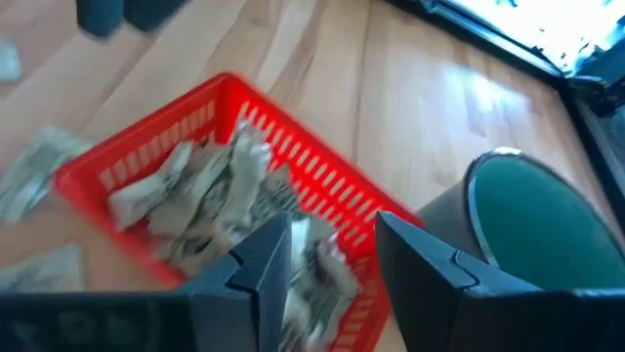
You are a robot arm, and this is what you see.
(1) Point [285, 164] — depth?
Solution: Around 200 millimeters.
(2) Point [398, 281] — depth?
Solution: Around 88 millimeters.
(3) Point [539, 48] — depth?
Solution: Around 519 millimeters.
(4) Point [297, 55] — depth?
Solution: Around 313 millimeters.
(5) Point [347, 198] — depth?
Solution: Around 197 millimeters.
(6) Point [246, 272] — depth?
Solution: Around 64 millimeters.
